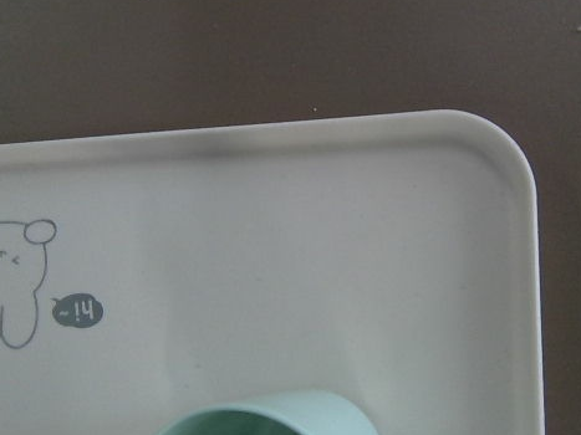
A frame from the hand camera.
Which is nearer to us in this shot, pixel x=121, y=372 or pixel x=530, y=151?
Pixel x=530, y=151
